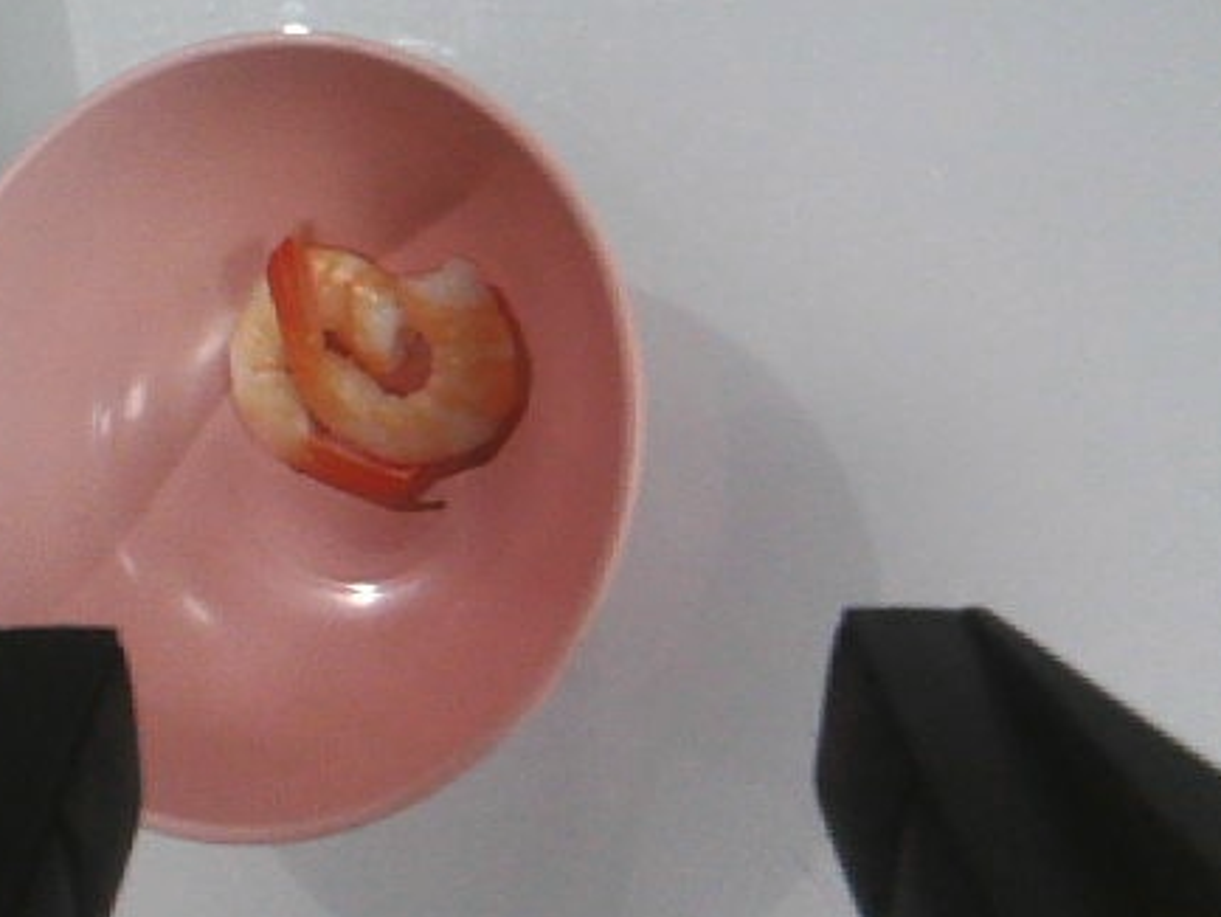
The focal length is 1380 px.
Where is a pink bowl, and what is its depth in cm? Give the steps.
Pixel: (330, 645)
Opposite edges: (3, 176), (556, 676)
Apparent size = √((556 − 3)² + (676 − 176)²) = 746 px
Physical size ≈ 13.2 cm
Depth = focal length × physical size ÷ apparent size = 1380 × 13.2 ÷ 746 = 24.4 cm
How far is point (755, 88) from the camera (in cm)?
27.8
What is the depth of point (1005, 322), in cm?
25.6
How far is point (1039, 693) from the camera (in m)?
0.091
